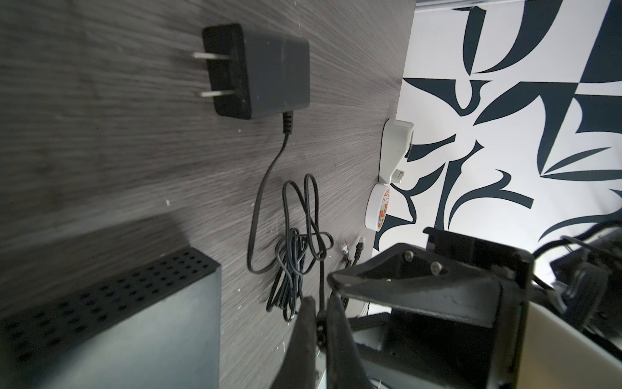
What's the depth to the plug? around 94mm
